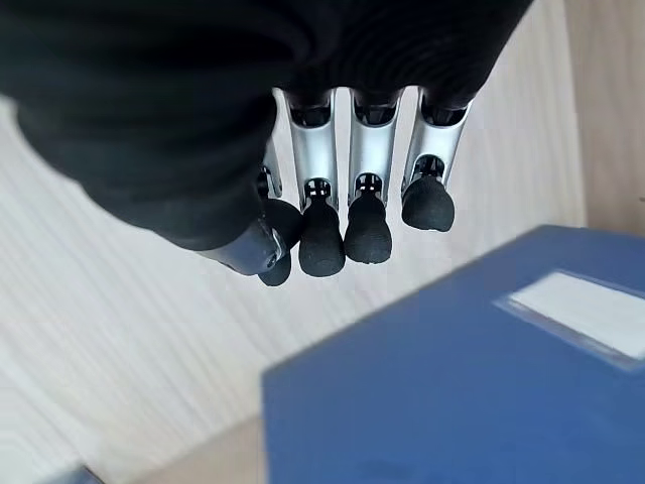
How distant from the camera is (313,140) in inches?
4.75

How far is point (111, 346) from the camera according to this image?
26.5cm

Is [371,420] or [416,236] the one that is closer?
[371,420]

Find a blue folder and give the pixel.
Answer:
[454,383]

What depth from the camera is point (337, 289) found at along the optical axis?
12.06 inches

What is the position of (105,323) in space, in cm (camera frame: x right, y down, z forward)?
(-16.1, 5.4, 26.0)

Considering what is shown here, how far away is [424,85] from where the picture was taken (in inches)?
3.27

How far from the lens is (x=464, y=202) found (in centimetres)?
32.4

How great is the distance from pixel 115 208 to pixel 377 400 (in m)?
0.24

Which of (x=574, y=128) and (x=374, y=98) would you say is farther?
(x=574, y=128)

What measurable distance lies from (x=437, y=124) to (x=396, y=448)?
0.20 meters

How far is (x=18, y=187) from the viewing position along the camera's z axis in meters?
0.22

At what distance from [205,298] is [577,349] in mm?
286

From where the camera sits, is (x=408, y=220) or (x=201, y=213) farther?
(x=408, y=220)

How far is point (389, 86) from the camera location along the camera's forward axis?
0.266ft

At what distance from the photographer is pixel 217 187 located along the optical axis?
6.0 cm

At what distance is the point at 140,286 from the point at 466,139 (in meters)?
0.32

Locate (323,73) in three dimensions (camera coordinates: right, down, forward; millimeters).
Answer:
(4, -41, 73)
